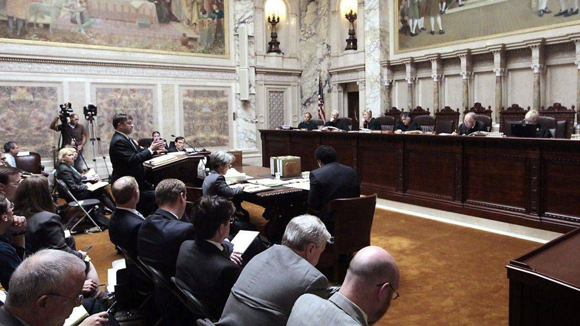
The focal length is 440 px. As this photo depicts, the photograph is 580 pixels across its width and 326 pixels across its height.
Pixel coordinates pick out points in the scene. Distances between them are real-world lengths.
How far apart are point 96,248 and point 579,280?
5.16 metres

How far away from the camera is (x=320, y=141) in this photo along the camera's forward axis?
883cm

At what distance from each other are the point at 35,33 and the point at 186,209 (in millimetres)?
7697

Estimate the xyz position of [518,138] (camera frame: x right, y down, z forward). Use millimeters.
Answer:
(2855, -301, 5417)

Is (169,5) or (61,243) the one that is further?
(169,5)

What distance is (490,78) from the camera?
33.1 ft

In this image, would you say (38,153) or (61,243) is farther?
(38,153)

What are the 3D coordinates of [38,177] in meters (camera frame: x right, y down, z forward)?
(-1.89, 0.11, 3.36)

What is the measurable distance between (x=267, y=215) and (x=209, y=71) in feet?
26.5

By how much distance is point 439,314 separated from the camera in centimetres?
346

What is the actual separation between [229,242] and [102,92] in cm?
905

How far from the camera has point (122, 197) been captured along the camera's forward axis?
3300mm

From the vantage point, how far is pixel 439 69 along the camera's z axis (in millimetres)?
10950

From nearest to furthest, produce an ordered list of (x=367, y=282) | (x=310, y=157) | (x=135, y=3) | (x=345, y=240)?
(x=367, y=282), (x=345, y=240), (x=310, y=157), (x=135, y=3)

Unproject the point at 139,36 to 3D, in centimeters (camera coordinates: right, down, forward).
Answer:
(-380, -320, 1119)

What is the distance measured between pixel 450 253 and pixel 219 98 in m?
9.16

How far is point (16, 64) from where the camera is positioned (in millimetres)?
9654

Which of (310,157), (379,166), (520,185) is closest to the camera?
(520,185)

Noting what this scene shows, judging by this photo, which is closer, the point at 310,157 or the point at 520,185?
the point at 520,185

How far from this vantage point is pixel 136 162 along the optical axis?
4999 millimetres

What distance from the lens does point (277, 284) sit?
1.88 metres

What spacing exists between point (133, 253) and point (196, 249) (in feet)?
3.51

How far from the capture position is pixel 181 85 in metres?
12.0
